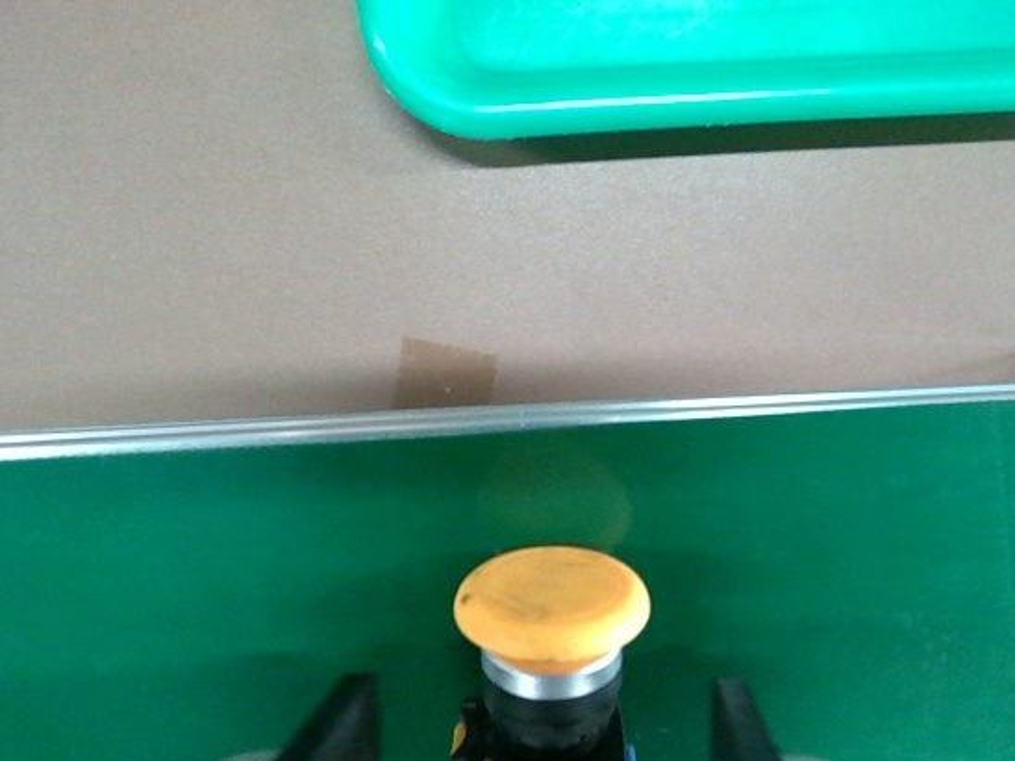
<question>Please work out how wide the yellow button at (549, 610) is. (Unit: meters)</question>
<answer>Roughly 0.038m.</answer>
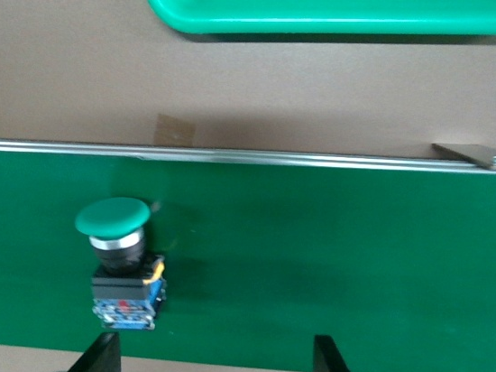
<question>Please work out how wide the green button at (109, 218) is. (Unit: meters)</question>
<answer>Roughly 0.039m.</answer>
